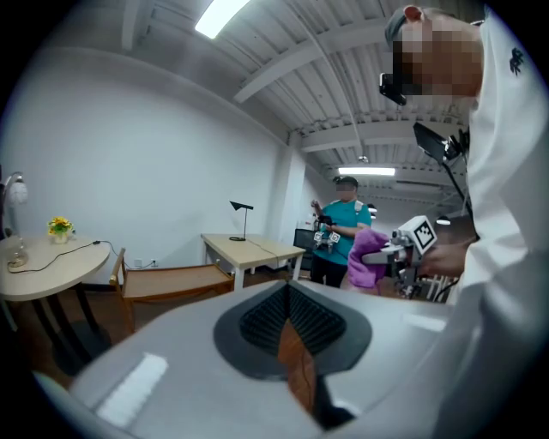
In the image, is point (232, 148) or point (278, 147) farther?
point (278, 147)

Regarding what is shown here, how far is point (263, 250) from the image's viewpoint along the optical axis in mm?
1222

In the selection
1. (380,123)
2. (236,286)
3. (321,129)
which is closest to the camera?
(236,286)

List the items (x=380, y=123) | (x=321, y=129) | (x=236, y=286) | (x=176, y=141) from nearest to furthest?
(x=236, y=286) → (x=176, y=141) → (x=380, y=123) → (x=321, y=129)

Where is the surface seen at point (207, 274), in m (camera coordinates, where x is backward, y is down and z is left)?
(-0.736, 0.371, 0.448)

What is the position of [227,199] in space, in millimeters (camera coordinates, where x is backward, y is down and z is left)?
(-1711, -249, 675)

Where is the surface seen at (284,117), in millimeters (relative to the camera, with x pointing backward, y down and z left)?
(-2079, -1873, -143)

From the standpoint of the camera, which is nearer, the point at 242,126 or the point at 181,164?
the point at 181,164

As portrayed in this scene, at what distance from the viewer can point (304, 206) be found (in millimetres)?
3294

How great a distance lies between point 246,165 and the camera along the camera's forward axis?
1867 mm

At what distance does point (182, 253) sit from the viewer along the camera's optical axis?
131.3cm

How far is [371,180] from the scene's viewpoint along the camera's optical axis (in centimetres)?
384.7

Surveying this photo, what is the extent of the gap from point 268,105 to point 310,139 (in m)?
1.061

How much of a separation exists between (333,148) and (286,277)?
3082 millimetres

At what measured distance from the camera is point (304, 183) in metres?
3.162

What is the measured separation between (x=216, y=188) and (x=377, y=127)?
273.1 cm

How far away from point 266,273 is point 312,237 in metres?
1.029

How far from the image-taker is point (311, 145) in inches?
92.11

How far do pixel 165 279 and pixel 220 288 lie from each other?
319 mm

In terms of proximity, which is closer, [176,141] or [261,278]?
[176,141]

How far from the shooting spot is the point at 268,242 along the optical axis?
5.308ft

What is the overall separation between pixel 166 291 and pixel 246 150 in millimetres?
1941

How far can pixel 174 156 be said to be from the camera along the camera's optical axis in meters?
1.140
